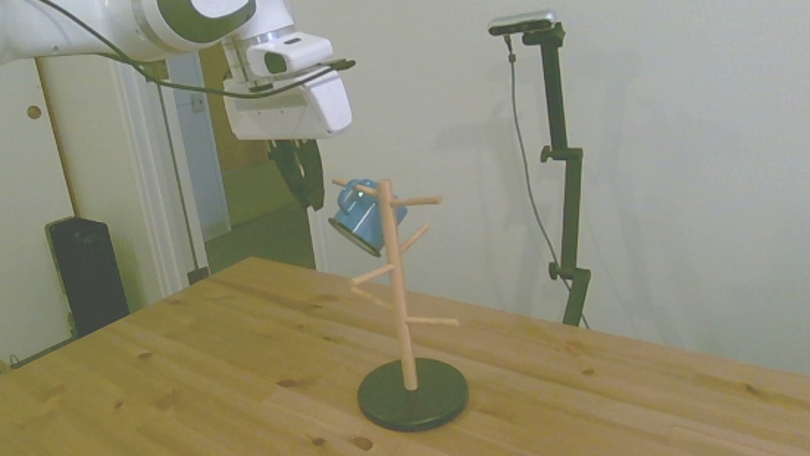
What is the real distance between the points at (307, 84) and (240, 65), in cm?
9.1
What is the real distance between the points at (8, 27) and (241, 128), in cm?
32.2
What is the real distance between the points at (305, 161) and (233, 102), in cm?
13.0
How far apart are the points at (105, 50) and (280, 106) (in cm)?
19.9
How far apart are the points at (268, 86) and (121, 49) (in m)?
0.16
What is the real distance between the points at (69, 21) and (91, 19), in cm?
2.6
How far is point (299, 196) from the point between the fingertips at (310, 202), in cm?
1.7
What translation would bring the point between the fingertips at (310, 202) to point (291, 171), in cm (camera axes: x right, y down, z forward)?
-2.3, -3.9, -1.4
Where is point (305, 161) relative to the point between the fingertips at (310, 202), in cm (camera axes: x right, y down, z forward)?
-0.5, -5.1, -4.5
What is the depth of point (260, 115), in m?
0.71
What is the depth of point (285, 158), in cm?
72.2
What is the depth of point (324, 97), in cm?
61.9
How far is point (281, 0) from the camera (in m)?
0.65
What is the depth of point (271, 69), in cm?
63.0
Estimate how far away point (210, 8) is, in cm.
56.5
